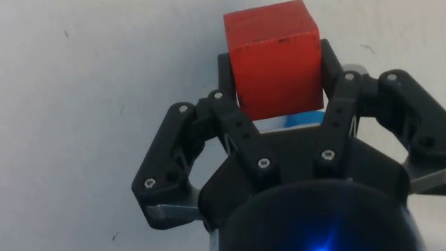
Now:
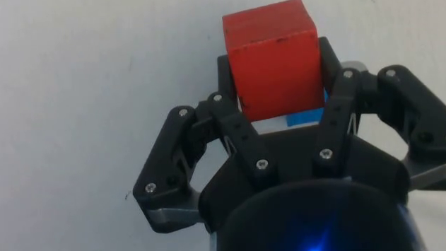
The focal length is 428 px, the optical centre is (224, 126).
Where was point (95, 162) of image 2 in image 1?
[82, 205]
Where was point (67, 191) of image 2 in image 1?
[51, 233]
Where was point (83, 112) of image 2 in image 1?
[70, 158]
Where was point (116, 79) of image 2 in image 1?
[106, 126]
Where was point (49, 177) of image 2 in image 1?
[33, 220]
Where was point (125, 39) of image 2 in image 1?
[115, 87]
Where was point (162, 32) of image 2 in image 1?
[156, 81]
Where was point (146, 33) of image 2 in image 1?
[138, 82]
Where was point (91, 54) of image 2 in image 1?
[79, 102]
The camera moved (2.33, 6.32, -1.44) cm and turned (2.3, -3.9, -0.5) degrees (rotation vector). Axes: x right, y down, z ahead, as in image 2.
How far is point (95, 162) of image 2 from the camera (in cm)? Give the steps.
Match in image 1: (82, 205)
Lens distortion: small
With the camera's turn undone = (82, 205) rotated by (-2.3, 3.9, 0.5) degrees = (112, 220)
Disparity in y = 220 - 162 = 58 px
Pixels from centre = 220 - 126 = 94 px
Depth = (focal length * move down - pixels from centre * move ahead) / disparity = (428 * 6.32 - 94 * (-1.44)) / 58 = (2704.96 - (-135.36)) / 58 = 2840.32 / 58 = 49.0 cm
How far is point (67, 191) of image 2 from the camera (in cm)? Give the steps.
Match in image 1: (51, 233)
Lens distortion: small
With the camera's turn undone = (51, 233) rotated by (-2.3, 3.9, 0.5) degrees = (81, 247)
Disparity in y = 247 - 191 = 56 px
Pixels from centre = 247 - 126 = 121 px
Depth = (focal length * move down - pixels from centre * move ahead) / disparity = (428 * 6.32 - 121 * (-1.44)) / 56 = (2704.96 - (-174.24)) / 56 = 2879.2 / 56 = 51.4 cm
